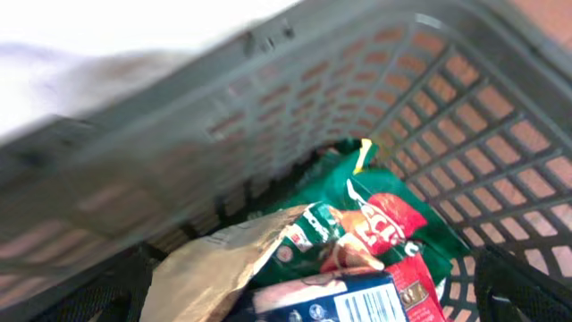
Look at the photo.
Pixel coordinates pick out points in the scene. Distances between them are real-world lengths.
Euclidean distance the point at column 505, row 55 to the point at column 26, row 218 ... 0.29 metres
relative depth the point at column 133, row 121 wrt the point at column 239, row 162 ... -0.11 metres
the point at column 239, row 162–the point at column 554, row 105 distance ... 0.22 metres
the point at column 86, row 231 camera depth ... 0.16 metres
